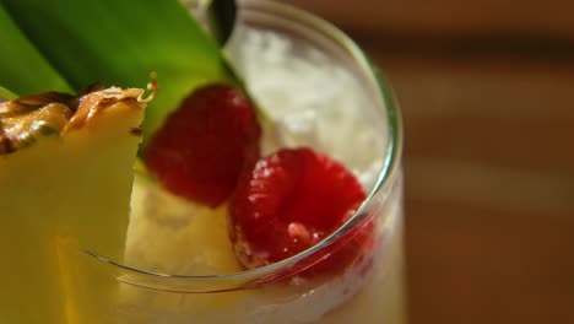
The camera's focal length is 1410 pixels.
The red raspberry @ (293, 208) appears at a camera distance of 20.9 centimeters.
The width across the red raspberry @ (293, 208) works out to 2.0 centimeters.
